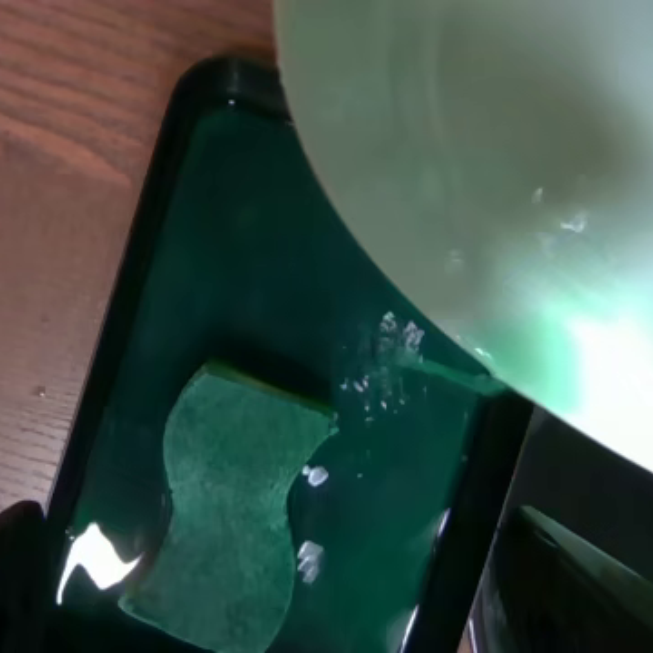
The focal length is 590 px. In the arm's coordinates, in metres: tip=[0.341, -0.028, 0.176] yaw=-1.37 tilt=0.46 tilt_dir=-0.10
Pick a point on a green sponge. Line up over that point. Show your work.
Green sponge: pixel (243, 428)
Going straight down, the gripper lands at: (218, 399)
Error right in the image ≈ 0.011 m
Error up in the image ≈ -0.012 m
Image right, in the arm's axes = (cos(yaw), sin(yaw)) = (cos(-1.37), sin(-1.37)) = (0.199, -0.980)
Image up, in the arm's axes = (-sin(yaw), cos(yaw)) = (0.980, 0.199)
Move = error right × image right + error up × image up = 0.011 × (0.199, -0.980) + (-0.012) × (0.980, 0.199) = (-0.010, -0.013) m
Goal = tip + move = (0.341, -0.028) + (-0.010, -0.013) = (0.331, -0.041) m
Distance to move = √((-0.010)² + (-0.013)²) = 0.016 m
Already lined up (within 0.02 m)? 0.016 < 0.02, so yes
